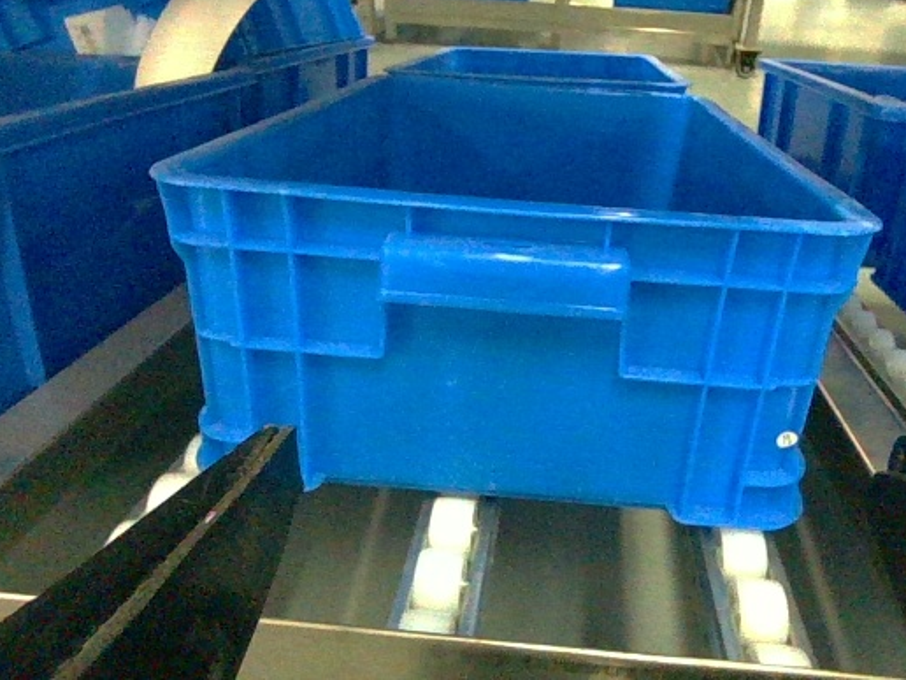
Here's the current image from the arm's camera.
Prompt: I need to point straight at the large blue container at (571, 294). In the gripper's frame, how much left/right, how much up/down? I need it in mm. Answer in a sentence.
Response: The sideways and vertical offset from the gripper's axis to the large blue container at (571, 294) is 10 millimeters to the right and 88 millimeters down.

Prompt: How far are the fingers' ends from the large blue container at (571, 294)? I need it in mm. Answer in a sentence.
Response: From the fingertips, the distance to the large blue container at (571, 294) comes to 197 millimeters.

